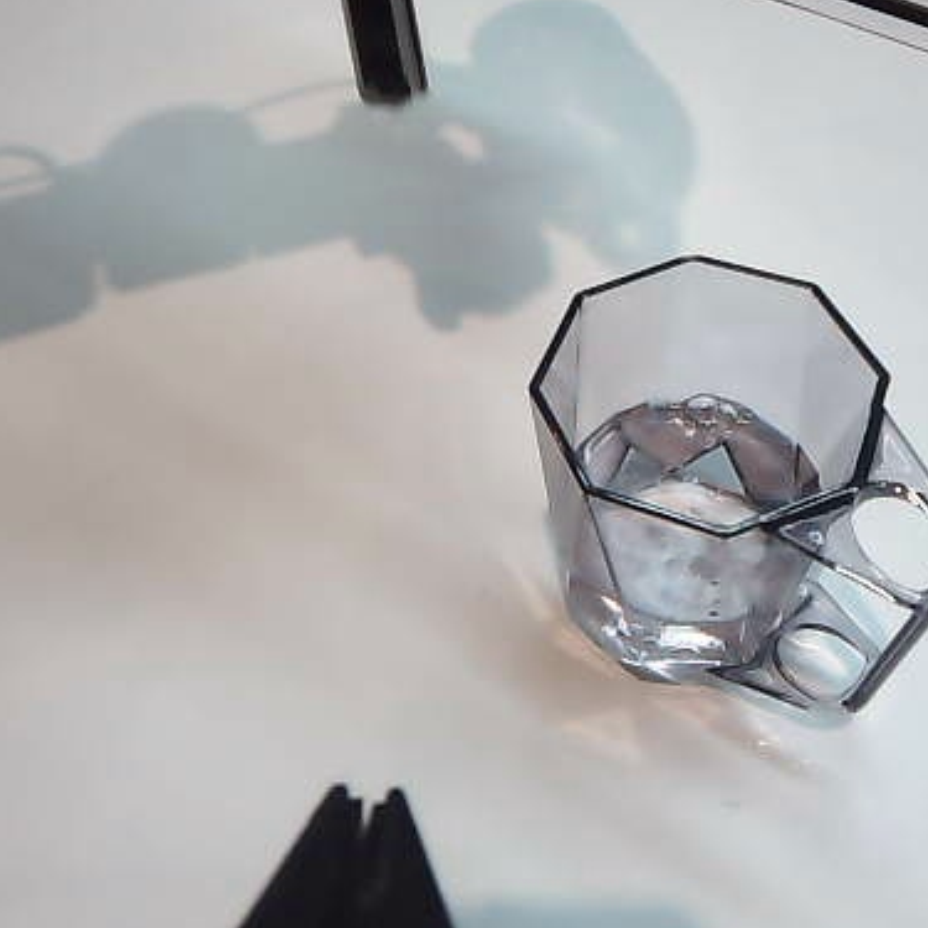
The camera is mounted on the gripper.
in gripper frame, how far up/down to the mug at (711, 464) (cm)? 11 cm down
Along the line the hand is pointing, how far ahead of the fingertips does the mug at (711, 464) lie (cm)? 22 cm
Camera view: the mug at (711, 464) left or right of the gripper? Right
